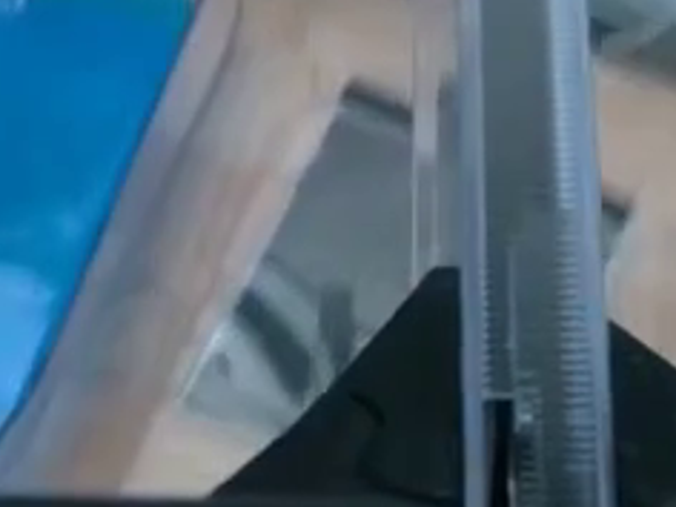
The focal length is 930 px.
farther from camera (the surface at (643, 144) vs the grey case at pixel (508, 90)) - the surface at (643, 144)
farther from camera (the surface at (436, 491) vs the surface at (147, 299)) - the surface at (147, 299)
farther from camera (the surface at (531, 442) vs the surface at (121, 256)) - the surface at (121, 256)
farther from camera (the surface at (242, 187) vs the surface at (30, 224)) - the surface at (242, 187)
